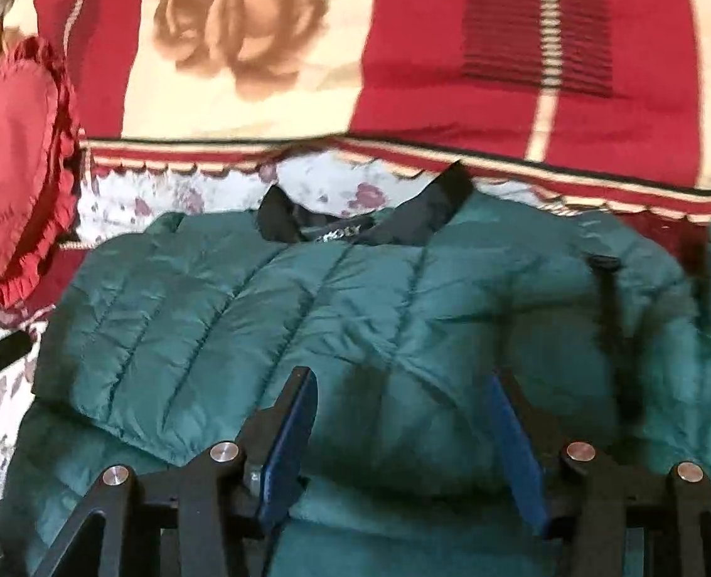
Okay, the surface at (171, 140) versus the surface at (292, 71): which one's closer to the camera?
[1] the surface at (171, 140)
[2] the surface at (292, 71)
Answer: [2]
How do the surface at (248, 269) and the surface at (397, 112) compare, which is closer to the camera?
[1] the surface at (397, 112)
[2] the surface at (248, 269)
Answer: [2]
What depth does the camera see the surface at (471, 529) at?
[1] 23.7 centimeters
[2] 12.3 centimeters
Answer: [2]
Guess how far the surface at (334, 441) is from the lens.
[1] 15.2 centimeters
[2] 28.0 centimeters
Answer: [1]
